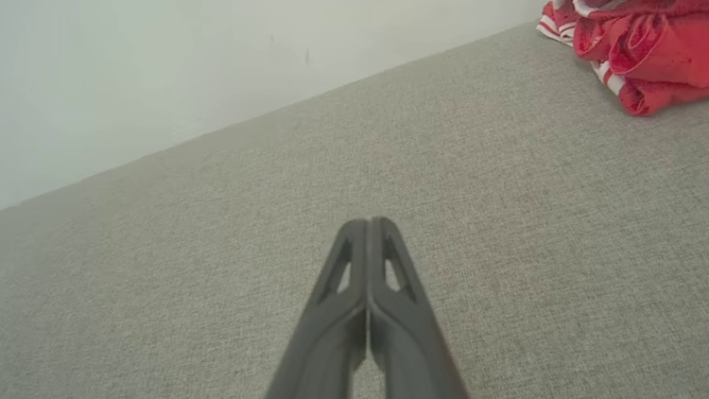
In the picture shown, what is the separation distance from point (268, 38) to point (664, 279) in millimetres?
552

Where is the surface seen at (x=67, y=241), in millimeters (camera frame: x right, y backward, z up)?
(-232, -387, -34)

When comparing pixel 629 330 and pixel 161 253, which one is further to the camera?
pixel 161 253

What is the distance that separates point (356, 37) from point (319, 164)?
332mm

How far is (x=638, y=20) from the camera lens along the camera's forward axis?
25.2 cm

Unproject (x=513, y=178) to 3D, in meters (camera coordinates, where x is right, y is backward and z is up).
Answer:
(0.087, -0.248, 0.012)

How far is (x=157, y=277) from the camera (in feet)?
0.963

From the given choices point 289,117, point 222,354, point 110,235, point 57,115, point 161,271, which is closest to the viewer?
point 222,354

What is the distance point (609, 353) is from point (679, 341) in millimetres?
24

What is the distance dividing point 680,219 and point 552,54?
0.197 metres

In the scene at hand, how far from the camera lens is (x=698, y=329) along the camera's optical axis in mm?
156

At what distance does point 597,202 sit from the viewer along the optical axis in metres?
0.214

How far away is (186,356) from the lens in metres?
0.235

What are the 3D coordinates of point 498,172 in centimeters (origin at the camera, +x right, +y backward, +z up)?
(8.1, -25.6, 1.5)

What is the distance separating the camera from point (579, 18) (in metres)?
0.324

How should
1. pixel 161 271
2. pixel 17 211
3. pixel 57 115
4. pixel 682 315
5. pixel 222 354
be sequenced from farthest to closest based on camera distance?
pixel 57 115, pixel 17 211, pixel 161 271, pixel 222 354, pixel 682 315

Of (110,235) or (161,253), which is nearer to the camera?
(161,253)

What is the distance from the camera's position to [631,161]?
0.227 meters

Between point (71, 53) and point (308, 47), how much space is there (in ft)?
1.036

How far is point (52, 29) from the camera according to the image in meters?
0.625

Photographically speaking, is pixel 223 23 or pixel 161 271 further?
pixel 223 23

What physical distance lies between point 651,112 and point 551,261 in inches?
4.48

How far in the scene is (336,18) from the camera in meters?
0.597
